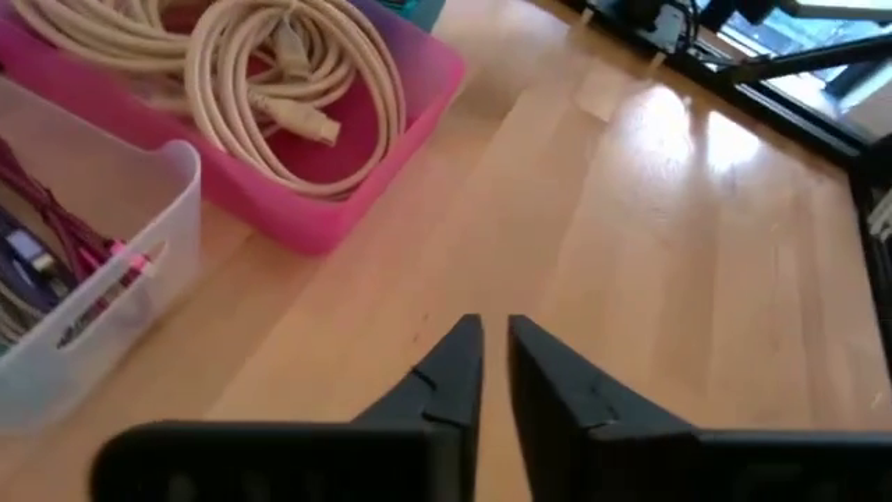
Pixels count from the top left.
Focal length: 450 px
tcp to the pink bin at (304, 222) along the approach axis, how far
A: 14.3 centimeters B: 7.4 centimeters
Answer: A
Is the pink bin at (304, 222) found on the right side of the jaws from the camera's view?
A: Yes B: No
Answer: B
